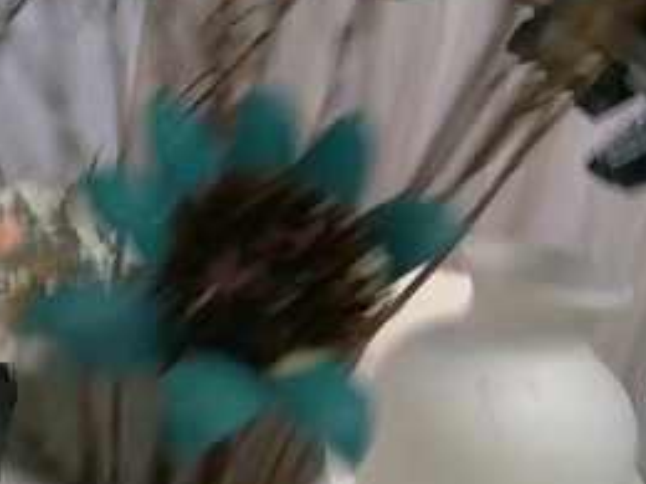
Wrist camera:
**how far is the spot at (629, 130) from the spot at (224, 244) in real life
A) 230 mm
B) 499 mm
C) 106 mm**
C

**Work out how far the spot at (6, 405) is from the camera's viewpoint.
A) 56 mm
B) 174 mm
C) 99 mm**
C

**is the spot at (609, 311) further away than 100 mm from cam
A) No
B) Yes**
B

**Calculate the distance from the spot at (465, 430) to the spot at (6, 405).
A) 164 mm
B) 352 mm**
A

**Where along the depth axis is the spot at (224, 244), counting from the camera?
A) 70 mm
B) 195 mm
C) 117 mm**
C

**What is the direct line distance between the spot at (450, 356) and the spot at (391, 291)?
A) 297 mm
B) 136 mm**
B

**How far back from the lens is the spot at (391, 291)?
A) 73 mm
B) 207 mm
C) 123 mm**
C

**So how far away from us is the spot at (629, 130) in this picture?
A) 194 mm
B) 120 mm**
A

